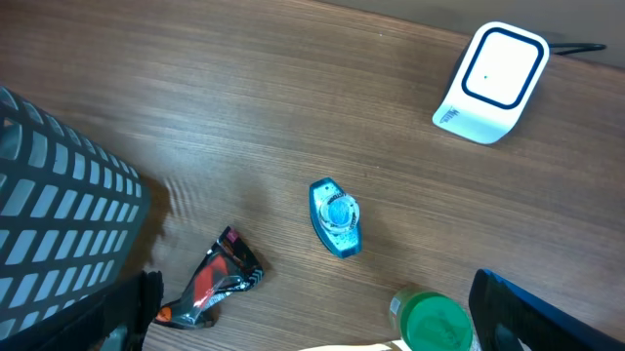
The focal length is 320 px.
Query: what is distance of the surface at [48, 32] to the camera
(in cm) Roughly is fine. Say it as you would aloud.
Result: forty-nine centimetres
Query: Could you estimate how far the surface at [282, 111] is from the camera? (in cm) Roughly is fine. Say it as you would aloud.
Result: forty-five centimetres
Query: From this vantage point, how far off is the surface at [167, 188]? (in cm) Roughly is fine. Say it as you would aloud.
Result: forty-three centimetres
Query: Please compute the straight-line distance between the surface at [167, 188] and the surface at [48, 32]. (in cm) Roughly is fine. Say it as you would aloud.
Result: thirty-three centimetres
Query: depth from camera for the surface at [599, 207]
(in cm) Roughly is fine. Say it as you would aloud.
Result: forty-two centimetres
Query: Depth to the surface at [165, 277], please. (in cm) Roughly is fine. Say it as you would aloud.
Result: forty-one centimetres
